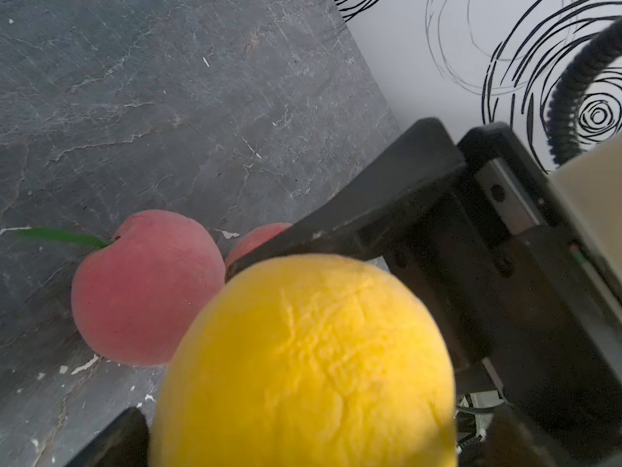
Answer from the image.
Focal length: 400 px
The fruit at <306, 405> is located 2.5 cm from the end effector's fingertips.
